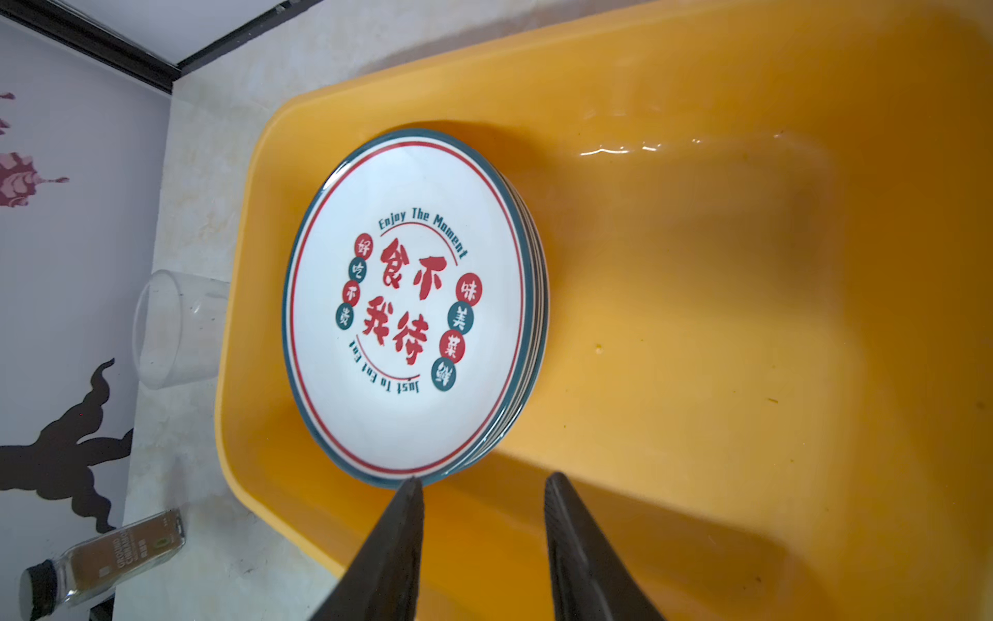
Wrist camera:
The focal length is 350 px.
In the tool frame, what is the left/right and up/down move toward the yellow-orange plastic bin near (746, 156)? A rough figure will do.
You'd move 13 cm right and 7 cm up.

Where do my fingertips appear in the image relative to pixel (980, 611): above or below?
The fingertips appear above pixel (980, 611) in the image.

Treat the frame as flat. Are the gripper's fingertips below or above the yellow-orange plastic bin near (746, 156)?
The gripper's fingertips appear below the yellow-orange plastic bin near (746, 156) in the frame.

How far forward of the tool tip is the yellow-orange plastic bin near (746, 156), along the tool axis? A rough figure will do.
It's 11 cm.

